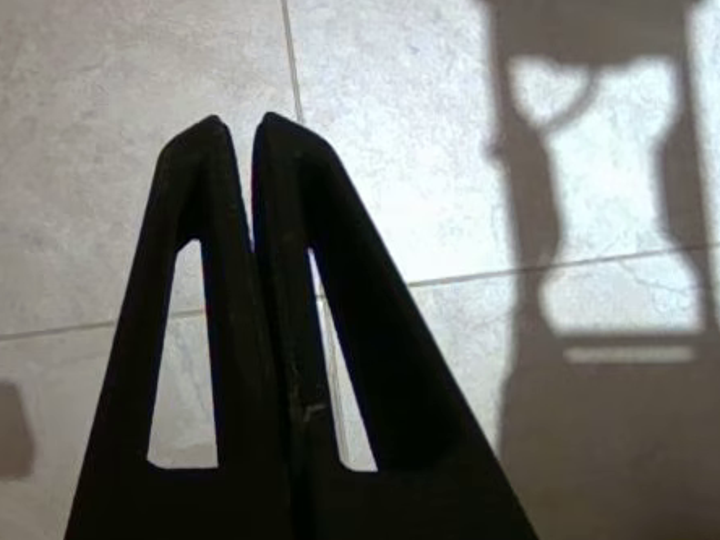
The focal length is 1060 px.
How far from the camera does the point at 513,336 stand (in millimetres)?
658

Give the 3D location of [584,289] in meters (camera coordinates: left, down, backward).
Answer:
(-0.128, 0.011, -0.668)

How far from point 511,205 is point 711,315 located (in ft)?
0.445

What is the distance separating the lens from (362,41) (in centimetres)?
64.1

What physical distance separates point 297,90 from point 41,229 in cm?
17.4

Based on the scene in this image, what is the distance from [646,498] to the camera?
67.4 centimetres

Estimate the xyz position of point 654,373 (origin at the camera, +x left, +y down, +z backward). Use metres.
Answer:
(-0.168, 0.060, -0.676)

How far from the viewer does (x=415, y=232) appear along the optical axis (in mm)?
647

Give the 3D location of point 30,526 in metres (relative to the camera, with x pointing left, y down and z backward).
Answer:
(0.192, 0.150, -0.599)

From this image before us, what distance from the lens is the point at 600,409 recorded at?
26.33 inches

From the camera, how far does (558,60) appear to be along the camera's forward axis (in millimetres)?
666

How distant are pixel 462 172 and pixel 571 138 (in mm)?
69

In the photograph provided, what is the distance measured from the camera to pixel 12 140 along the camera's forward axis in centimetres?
59.6

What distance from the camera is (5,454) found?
596 millimetres

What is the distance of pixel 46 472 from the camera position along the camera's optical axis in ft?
1.975

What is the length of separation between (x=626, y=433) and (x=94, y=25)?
397 mm

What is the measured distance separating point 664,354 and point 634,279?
0.047 m

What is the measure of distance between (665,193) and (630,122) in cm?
4.8
